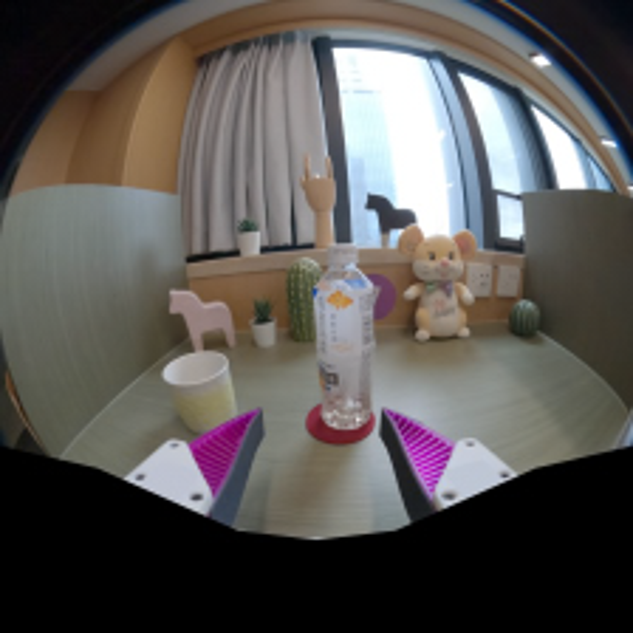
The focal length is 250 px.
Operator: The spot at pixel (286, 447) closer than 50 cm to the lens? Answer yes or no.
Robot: Yes
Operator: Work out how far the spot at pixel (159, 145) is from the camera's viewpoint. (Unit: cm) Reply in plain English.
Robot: I'd estimate 66.6 cm.
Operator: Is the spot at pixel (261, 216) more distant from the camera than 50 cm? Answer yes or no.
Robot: Yes
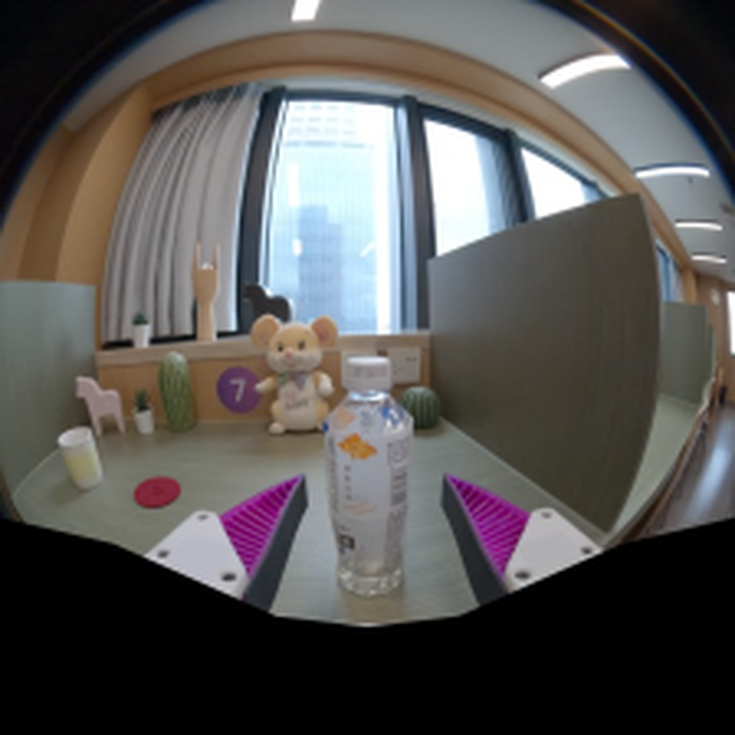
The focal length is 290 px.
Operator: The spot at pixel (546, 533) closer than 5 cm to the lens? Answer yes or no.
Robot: No
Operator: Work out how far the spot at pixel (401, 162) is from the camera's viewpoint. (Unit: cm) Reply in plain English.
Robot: I'd estimate 125.6 cm.
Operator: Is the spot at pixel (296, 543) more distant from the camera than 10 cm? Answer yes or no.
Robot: Yes
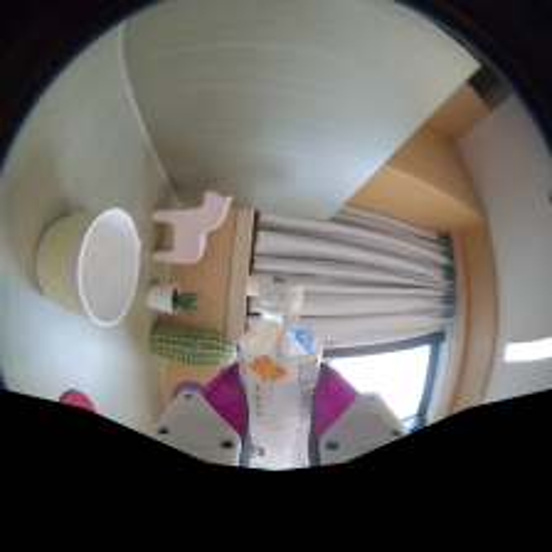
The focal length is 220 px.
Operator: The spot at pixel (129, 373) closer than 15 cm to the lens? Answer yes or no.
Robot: No
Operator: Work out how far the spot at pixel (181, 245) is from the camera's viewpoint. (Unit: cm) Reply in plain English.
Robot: I'd estimate 38.2 cm.
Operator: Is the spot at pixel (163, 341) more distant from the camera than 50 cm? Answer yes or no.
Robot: No
